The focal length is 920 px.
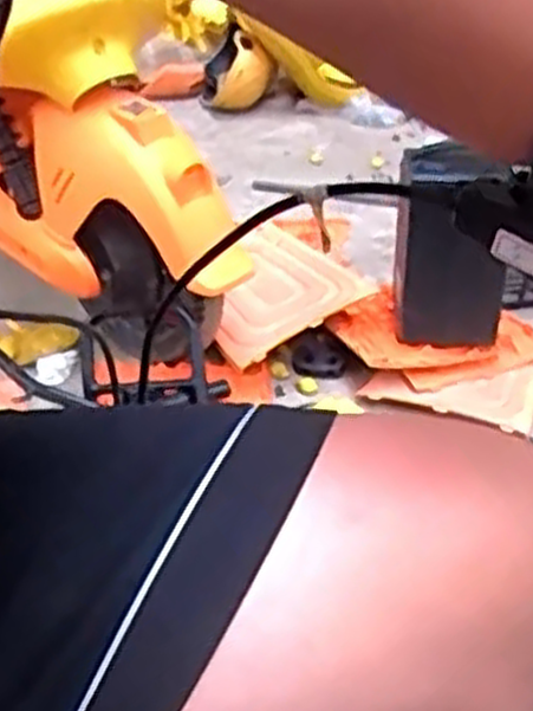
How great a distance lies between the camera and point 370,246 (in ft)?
6.190

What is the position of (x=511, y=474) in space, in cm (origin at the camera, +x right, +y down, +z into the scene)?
(11.0, 5.3, 40.4)

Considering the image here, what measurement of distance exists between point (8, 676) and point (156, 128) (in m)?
1.017

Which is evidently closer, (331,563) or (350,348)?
(331,563)

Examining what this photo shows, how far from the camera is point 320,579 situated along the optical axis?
37.3 centimetres

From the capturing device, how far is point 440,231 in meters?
1.471

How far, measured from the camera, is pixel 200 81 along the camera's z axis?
8.714 ft

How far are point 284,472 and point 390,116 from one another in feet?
7.235

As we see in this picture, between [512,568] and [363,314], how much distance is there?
113.3cm

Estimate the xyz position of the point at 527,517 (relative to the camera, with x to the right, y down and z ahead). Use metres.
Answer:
(0.116, 0.071, 0.396)

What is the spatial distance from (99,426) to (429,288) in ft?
3.560

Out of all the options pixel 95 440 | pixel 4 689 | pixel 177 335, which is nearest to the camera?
pixel 4 689

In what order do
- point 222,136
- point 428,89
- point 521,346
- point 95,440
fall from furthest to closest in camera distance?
1. point 222,136
2. point 521,346
3. point 95,440
4. point 428,89

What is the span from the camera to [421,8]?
0.299 meters

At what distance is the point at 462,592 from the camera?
380 mm

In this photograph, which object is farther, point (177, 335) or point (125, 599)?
point (177, 335)

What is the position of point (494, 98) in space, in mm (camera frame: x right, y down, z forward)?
(74, -82, 308)

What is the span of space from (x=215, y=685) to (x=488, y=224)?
0.706ft

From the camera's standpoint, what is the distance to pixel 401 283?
1471 millimetres

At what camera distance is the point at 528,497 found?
40.2cm

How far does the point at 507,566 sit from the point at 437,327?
1.067 m

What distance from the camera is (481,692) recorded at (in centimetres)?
41.1

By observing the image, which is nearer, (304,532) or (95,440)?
(304,532)
